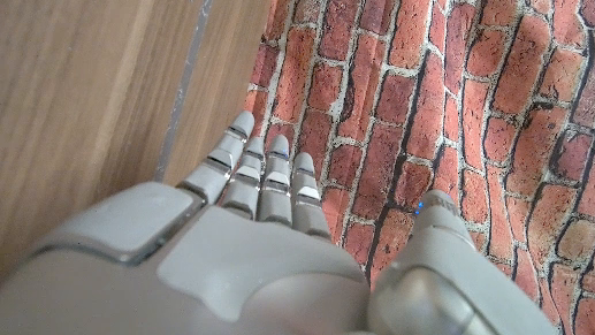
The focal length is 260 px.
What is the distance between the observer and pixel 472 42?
542 millimetres

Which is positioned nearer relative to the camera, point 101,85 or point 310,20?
point 101,85

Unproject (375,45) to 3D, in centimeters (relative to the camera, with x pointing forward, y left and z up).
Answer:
(49.1, -15.1, 21.8)

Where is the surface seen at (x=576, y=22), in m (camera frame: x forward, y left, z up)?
(0.514, -0.566, 0.272)

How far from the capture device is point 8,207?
4.41 inches

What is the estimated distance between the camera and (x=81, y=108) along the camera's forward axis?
0.14 m

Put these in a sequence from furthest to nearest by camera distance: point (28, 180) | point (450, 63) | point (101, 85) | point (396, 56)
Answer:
point (450, 63), point (396, 56), point (101, 85), point (28, 180)

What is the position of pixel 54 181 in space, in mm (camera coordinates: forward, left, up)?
(131, 124, -6)

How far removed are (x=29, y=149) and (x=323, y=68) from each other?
18.11 inches

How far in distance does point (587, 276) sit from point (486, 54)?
0.49 m

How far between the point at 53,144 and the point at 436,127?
52.9cm

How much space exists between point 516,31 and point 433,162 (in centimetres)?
30.4

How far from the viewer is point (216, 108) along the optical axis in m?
0.35

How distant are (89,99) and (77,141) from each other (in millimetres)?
22

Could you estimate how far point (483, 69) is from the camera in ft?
1.78

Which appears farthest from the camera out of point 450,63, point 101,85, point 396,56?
point 450,63

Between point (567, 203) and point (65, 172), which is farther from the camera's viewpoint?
point (567, 203)

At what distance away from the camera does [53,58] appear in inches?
4.53

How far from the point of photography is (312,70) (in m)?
0.51

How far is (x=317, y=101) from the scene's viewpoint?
51.1 cm

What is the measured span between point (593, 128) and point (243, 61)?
2.267ft

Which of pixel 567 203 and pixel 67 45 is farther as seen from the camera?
pixel 567 203

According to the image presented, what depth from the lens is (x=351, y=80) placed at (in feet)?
1.63
